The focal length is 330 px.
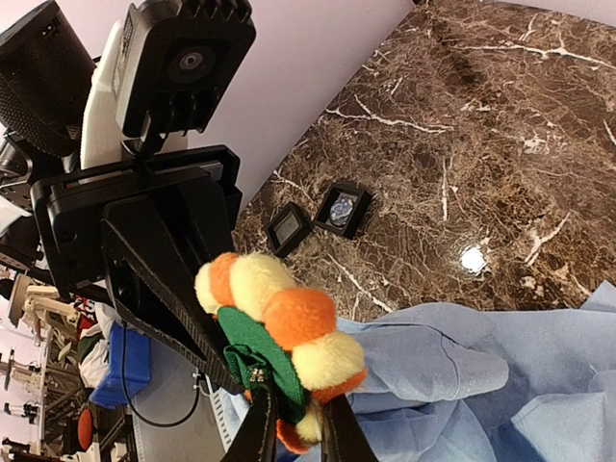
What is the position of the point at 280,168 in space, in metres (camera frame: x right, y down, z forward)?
(-0.037, -0.124, 0.646)

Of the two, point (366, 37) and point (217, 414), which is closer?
point (217, 414)

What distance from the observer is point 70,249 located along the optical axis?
0.11 m

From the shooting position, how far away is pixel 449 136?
392 mm

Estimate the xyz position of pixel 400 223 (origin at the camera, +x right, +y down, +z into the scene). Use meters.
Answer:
(0.127, -0.010, 0.399)

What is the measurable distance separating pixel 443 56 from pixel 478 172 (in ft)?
0.79

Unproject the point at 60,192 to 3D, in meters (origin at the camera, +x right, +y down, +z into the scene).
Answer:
(-0.090, -0.015, 0.102)

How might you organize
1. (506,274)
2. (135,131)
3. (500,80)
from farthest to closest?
1. (500,80)
2. (506,274)
3. (135,131)

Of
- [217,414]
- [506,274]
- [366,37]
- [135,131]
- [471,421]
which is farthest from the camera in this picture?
[366,37]

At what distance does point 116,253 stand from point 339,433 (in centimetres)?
9.8

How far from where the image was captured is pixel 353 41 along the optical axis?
58.1cm

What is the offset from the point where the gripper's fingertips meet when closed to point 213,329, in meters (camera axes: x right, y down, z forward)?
(-0.029, -0.019, 0.012)

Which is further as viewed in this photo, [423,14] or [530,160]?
[423,14]

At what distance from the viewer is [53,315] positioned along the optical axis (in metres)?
2.11

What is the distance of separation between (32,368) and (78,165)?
11.973 feet

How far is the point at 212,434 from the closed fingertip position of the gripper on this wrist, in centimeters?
50.6

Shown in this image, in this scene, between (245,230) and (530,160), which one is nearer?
(530,160)

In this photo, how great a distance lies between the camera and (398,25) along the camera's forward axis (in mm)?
563

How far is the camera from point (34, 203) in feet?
0.33

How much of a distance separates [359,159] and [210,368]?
436 millimetres

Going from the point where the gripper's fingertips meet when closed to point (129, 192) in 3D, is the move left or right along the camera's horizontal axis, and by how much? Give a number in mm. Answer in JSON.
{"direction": "left", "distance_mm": 64}

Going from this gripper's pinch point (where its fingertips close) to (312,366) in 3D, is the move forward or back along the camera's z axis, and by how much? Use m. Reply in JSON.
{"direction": "back", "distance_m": 0.021}

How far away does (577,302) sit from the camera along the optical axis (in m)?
0.22

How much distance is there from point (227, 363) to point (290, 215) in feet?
1.48

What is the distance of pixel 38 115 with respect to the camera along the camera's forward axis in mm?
130

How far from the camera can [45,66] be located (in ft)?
0.37

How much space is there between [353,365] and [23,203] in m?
0.28
